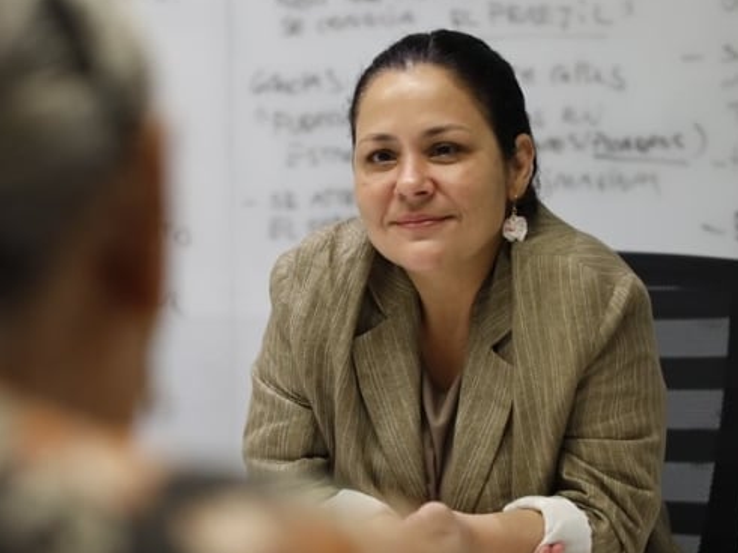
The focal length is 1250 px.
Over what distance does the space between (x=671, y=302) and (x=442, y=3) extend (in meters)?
1.07

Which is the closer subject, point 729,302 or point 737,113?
point 729,302

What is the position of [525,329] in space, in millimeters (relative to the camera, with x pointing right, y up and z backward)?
(198, -68, -1578)

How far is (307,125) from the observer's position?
279cm

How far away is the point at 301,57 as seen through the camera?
9.12ft

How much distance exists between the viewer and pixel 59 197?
0.33 metres

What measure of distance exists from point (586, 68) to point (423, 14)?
0.38 meters

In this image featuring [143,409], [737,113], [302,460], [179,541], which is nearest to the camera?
[179,541]

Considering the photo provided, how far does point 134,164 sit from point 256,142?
249 centimetres

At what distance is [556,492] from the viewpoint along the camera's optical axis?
1553 mm

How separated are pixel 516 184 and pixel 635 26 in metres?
1.01

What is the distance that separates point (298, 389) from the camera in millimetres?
1642

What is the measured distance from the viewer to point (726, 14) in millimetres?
2517

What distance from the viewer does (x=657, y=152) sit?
2.56 metres

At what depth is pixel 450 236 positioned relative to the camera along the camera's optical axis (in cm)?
160

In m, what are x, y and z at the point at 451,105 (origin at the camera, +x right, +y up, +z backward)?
(0.11, 0.22, -1.62)

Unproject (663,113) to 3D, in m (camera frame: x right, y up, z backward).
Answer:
(0.60, 0.33, -2.56)

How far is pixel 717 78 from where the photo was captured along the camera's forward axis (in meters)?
2.53

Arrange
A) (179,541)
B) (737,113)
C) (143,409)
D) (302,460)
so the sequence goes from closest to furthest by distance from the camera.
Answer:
(179,541)
(143,409)
(302,460)
(737,113)

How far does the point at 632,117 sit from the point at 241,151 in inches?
34.3

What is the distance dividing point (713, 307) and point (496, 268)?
0.39 meters

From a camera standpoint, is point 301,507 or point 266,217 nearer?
point 301,507

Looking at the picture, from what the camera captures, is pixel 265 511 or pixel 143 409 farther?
pixel 143 409
